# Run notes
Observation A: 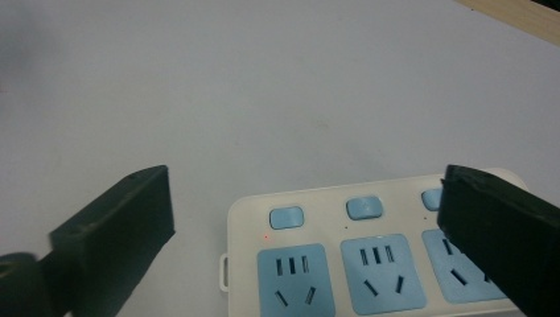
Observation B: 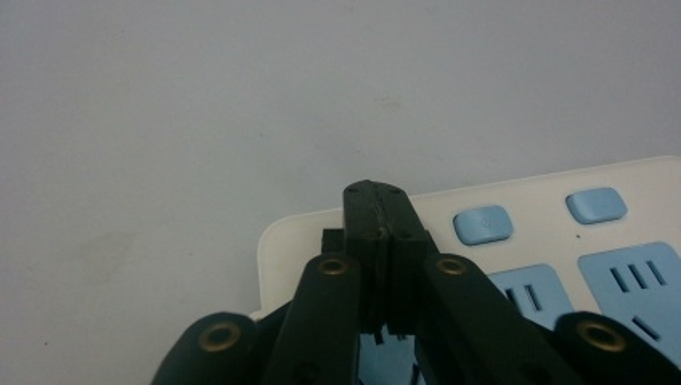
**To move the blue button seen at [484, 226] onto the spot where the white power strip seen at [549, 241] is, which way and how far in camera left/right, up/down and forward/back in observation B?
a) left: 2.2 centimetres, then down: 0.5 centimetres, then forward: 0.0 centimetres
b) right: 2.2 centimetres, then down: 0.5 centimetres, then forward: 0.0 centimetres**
b

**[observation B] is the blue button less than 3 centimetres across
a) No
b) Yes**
b

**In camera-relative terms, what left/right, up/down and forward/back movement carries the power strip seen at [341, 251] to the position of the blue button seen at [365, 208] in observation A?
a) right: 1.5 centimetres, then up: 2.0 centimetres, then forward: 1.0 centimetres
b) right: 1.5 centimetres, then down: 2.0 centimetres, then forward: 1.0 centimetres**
a

